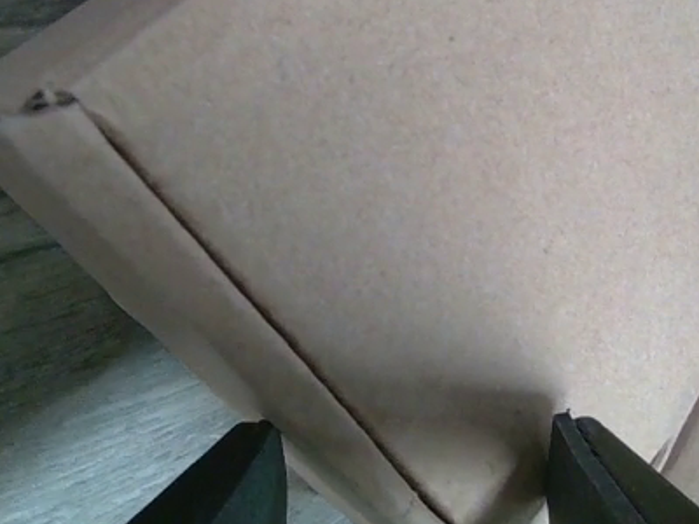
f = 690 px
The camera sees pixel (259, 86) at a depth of 7 centimetres.
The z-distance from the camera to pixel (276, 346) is 7 centimetres.
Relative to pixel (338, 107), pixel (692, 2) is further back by 3 centimetres.
